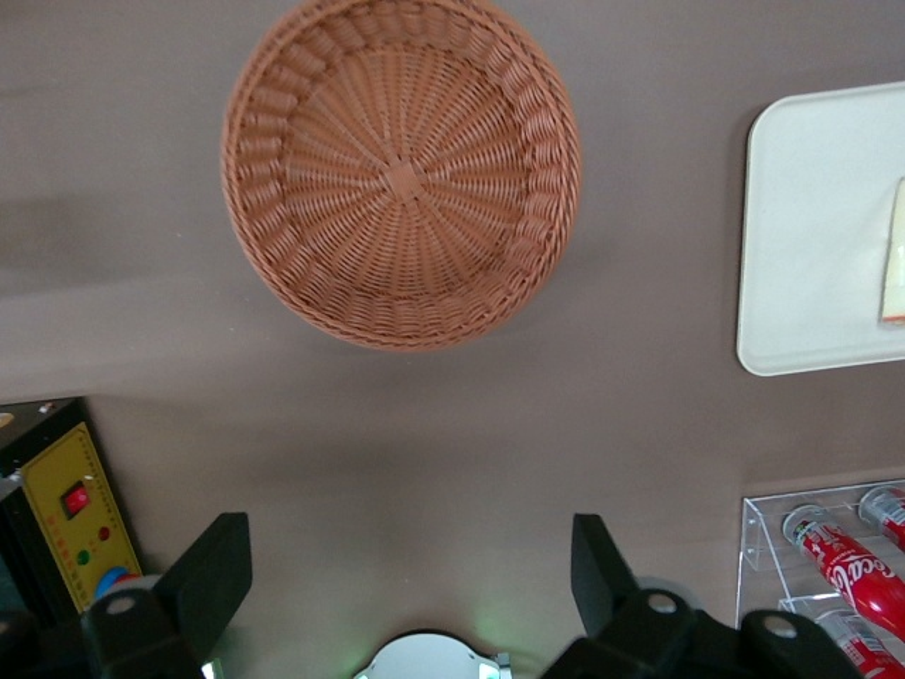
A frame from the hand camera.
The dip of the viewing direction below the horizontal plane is 71 deg.
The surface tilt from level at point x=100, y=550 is 89 deg.
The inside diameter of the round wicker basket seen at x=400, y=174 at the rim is 275 mm.
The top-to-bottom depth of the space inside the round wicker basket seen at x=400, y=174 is 50 mm.
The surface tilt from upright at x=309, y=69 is 36 deg.
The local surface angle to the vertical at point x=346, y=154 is 89 deg.
